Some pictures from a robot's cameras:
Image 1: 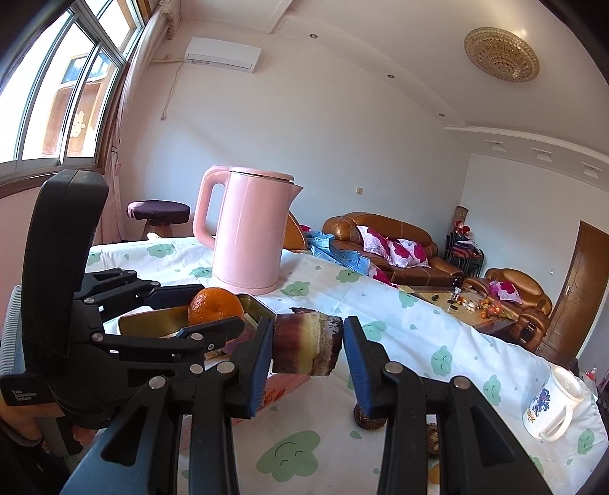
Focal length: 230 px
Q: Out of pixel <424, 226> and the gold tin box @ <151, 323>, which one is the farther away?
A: pixel <424, 226>
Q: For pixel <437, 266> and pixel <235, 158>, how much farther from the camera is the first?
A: approximately 0.83 m
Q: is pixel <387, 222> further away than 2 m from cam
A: yes
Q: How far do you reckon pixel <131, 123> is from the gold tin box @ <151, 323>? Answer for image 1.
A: approximately 2.59 m
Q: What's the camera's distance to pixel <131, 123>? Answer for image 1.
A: approximately 1.57 m
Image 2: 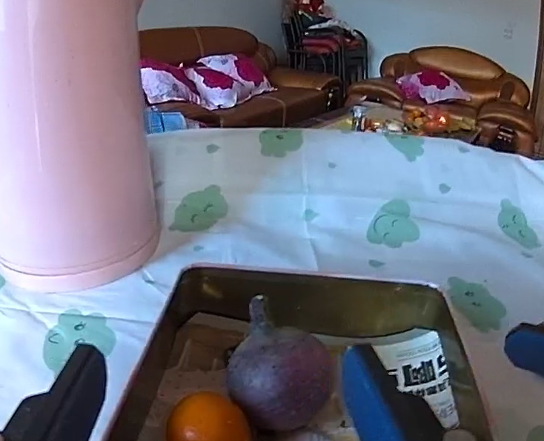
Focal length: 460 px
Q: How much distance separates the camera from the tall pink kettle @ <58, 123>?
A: approximately 0.26 m
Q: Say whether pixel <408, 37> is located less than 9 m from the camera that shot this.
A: yes
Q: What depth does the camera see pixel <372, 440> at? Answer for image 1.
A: approximately 0.18 m
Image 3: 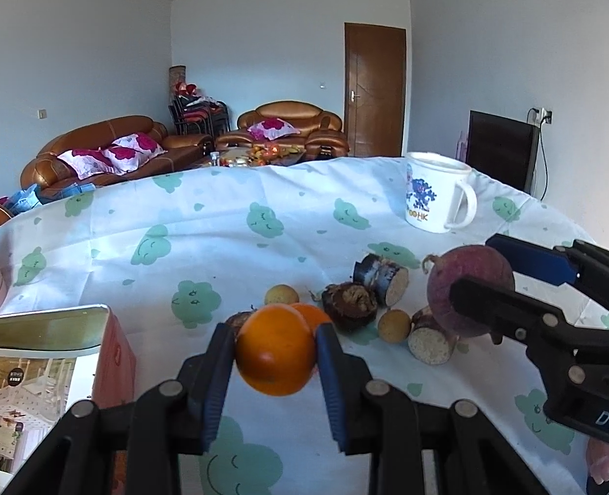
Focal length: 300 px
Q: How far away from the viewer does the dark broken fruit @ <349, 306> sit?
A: approximately 0.22 m
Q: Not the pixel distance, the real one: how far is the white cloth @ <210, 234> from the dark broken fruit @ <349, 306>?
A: approximately 0.20 m
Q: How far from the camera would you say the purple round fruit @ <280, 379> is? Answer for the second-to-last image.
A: approximately 0.18 m
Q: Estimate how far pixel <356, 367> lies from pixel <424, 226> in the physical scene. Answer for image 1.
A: approximately 4.07 m
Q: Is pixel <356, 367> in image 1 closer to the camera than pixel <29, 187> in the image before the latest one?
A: yes
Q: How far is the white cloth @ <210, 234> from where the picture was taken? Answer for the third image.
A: approximately 0.34 m
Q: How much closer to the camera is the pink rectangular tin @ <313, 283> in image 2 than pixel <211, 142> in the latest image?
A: 3.10 m
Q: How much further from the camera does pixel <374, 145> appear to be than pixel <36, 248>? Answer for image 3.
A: approximately 3.86 m
